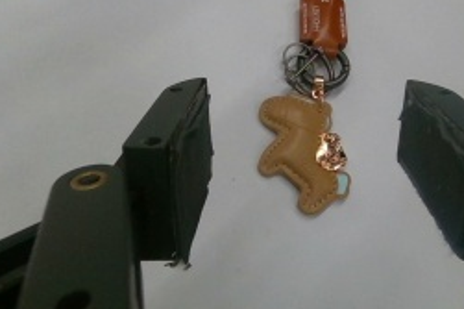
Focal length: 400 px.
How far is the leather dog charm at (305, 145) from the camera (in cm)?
19.1
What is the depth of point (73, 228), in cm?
6.3
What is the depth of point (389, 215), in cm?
18.5
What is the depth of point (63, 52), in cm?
18.6
